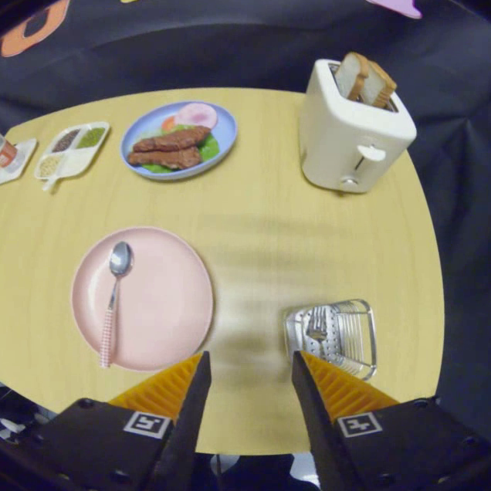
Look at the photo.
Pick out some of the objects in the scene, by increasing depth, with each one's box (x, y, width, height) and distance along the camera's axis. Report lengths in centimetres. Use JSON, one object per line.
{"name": "bread slice", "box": [361, 60, 36, 49], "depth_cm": 24.5}
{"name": "white toaster", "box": [299, 59, 117, 134], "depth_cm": 26.6}
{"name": "pink plate", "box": [72, 227, 141, 144], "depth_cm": 30.1}
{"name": "silver spoon", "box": [100, 241, 33, 126], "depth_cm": 30.6}
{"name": "brown cooked meat", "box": [127, 147, 74, 23], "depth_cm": 34.1}
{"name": "white divided tray", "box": [34, 121, 76, 59], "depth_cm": 34.2}
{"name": "brown cooked meat", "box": [133, 126, 78, 26], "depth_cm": 34.6}
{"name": "blue plate", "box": [120, 101, 117, 80], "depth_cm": 38.9}

